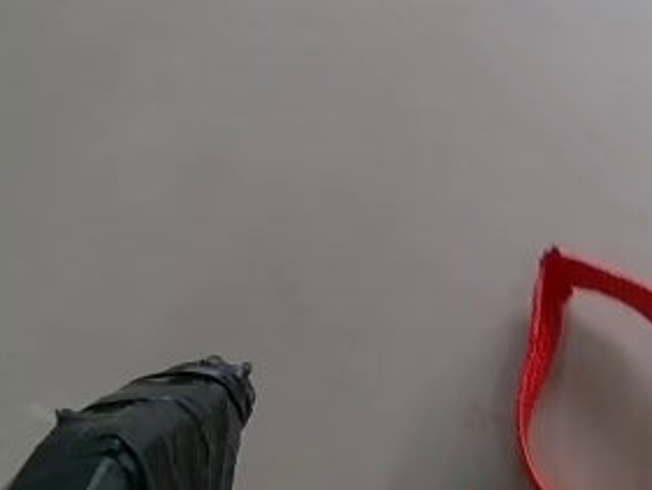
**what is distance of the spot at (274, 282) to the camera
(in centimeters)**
16.9 centimeters

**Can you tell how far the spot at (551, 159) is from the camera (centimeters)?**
17.7 centimeters

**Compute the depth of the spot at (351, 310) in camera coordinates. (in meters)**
0.162 meters

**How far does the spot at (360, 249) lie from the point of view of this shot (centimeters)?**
17.0 centimeters

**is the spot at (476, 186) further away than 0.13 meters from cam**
yep

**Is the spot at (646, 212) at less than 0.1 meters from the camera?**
nope

